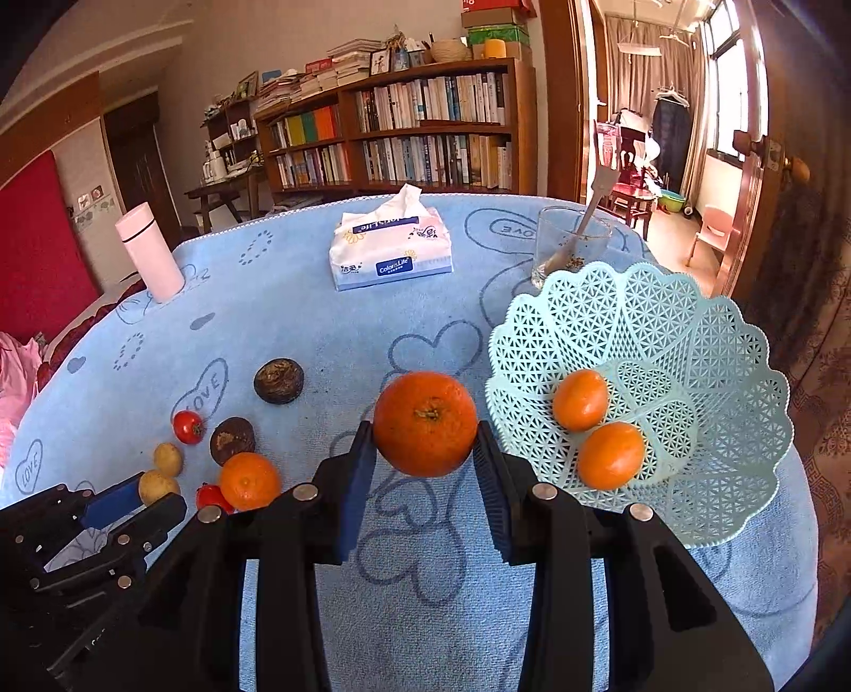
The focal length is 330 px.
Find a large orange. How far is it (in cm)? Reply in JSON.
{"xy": [424, 423], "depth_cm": 10.4}
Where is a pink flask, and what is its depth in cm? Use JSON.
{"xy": [149, 250], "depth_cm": 34.8}
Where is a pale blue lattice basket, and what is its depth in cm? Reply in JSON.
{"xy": [665, 320], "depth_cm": 21.0}
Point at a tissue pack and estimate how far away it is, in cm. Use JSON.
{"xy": [391, 248], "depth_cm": 31.9}
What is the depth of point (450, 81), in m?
0.93
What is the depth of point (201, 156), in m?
2.58
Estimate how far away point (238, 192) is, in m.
2.52
